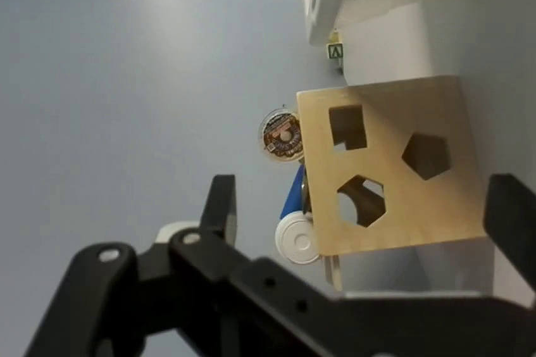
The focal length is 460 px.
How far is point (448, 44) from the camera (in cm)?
42.0
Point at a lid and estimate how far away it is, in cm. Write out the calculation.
Location: (296, 244)
Edges: (290, 213), (300, 264)
Span in the image = √((300 - 290)² + (264 - 213)²) = 52 px
Physical span ≈ 4.5 cm
Distance from the camera = focal length × physical span / span in the image = 460 × 4.5 / 52 = 39.8 cm
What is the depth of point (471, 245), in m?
0.44
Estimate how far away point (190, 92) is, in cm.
109.2
